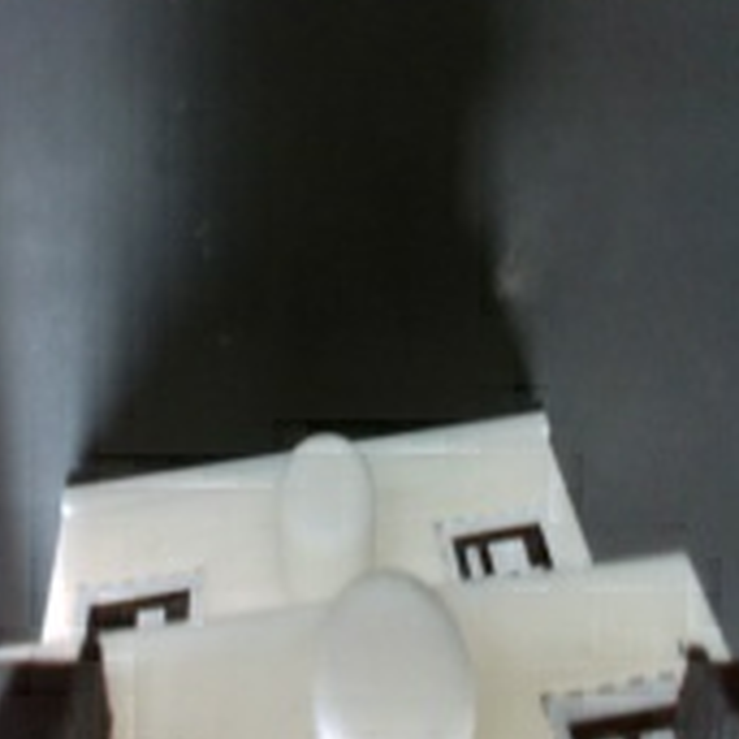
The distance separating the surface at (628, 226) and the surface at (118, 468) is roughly 4.7 inches.
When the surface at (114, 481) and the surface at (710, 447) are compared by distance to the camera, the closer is the surface at (114, 481).
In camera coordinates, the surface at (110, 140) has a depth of 5.1 inches.
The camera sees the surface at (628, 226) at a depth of 6.2 inches.
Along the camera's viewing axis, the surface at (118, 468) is 6.1 inches out.
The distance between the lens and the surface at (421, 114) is 5.5 inches.
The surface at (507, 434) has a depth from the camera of 6.5 inches.
